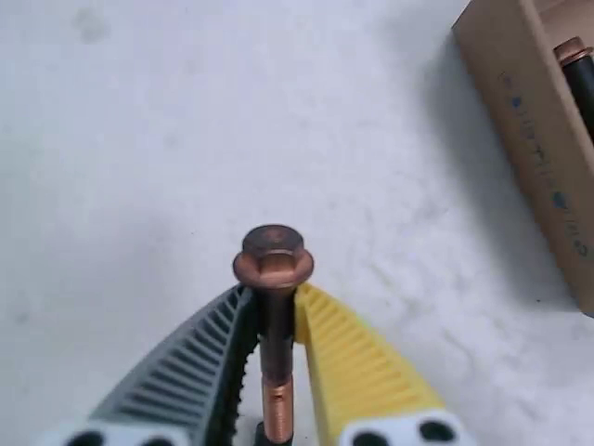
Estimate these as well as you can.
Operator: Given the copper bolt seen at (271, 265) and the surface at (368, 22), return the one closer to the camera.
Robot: It looks like the copper bolt seen at (271, 265) is nearer.
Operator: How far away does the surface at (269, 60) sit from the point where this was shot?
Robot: Its depth is about 22.2 centimetres.
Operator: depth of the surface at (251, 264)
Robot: Approximately 11.4 centimetres.
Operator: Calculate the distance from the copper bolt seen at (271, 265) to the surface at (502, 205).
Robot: Close to 14.5 centimetres.
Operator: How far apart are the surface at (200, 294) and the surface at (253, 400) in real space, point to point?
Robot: It comes to 6.2 centimetres.
